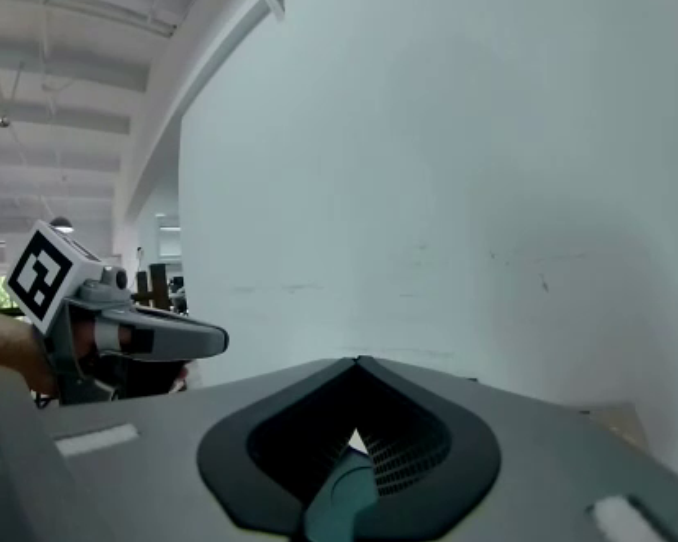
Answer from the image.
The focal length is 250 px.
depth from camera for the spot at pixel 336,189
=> ~53.4 centimeters
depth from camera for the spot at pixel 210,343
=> ~19.4 centimeters
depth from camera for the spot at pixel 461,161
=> ~36.1 centimeters
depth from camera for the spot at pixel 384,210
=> ~46.8 centimeters
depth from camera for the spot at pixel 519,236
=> ~32.2 centimeters
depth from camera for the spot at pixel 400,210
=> ~44.6 centimeters
